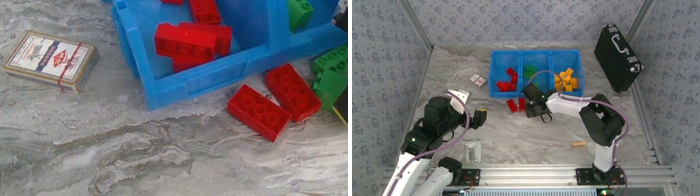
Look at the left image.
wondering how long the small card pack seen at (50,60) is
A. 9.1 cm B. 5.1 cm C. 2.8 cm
A. 9.1 cm
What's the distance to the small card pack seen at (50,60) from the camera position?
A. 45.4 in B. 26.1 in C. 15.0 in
C. 15.0 in
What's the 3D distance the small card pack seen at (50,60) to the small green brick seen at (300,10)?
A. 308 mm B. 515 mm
A. 308 mm
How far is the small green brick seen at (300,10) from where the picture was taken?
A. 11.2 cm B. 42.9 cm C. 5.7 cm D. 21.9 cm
B. 42.9 cm
